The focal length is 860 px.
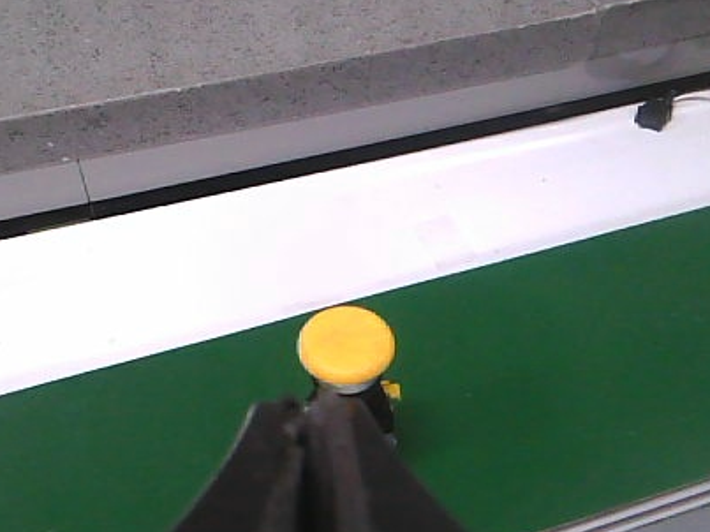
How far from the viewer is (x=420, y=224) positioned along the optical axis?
0.59m

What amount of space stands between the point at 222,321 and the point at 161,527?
188 mm

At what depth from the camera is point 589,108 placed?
26.95 inches

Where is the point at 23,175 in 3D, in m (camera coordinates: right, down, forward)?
(-0.221, -0.061, 0.566)

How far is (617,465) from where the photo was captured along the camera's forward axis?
1.244 feet

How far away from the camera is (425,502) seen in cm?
8.9

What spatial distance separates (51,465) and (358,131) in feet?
1.12

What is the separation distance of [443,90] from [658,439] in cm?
30.7

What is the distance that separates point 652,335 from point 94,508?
0.27 m

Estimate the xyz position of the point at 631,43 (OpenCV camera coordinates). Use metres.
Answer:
(0.198, -0.160, 0.636)

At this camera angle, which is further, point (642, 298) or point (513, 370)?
point (642, 298)

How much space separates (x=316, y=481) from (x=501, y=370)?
12.61 inches

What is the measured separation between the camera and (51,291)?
21.68 inches

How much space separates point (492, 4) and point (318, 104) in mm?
144

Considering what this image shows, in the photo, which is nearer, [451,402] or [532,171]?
[451,402]

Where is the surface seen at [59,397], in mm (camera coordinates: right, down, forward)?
(-142, 63, 408)

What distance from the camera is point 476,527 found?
0.36 meters

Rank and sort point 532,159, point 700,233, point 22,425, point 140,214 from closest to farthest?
point 22,425 < point 700,233 < point 140,214 < point 532,159

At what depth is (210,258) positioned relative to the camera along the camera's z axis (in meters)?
0.57

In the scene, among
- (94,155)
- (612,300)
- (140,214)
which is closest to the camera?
(612,300)

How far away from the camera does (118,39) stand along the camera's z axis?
0.59 metres

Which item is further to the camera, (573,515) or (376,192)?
(376,192)

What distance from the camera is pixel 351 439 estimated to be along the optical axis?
10.5 cm
